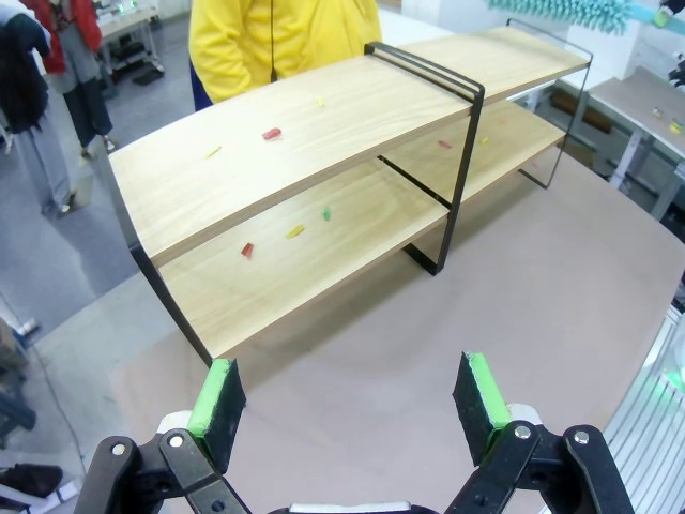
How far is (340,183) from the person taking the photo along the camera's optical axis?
614mm

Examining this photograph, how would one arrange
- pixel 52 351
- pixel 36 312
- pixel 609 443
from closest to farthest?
pixel 609 443 < pixel 52 351 < pixel 36 312

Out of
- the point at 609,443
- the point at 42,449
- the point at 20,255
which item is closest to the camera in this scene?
the point at 609,443

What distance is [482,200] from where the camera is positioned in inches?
31.97

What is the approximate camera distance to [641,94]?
1.487m

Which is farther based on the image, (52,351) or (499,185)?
(52,351)

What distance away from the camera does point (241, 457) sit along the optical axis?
49.8cm

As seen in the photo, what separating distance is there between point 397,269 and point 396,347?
15.8 cm

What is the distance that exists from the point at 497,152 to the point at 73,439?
6.003ft

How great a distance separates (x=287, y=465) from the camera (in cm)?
49.3

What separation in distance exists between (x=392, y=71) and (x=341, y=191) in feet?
0.668

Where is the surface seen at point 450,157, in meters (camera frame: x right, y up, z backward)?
(0.189, 0.184, -0.649)

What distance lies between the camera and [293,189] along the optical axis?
13.38 inches

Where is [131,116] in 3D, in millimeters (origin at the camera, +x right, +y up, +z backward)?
(-1839, 1276, -2873)

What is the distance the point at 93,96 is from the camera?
225.7 centimetres

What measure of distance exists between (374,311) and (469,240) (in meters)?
0.253

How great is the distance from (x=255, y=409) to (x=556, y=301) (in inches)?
21.95

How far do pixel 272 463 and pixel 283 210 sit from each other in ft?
1.223

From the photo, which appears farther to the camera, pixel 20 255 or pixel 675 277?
pixel 20 255

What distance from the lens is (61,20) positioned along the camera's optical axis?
66.11 inches

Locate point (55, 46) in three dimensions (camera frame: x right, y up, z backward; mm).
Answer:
(-1923, 1447, -1784)

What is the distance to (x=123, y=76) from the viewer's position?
3541 mm

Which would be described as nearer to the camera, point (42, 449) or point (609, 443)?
point (609, 443)
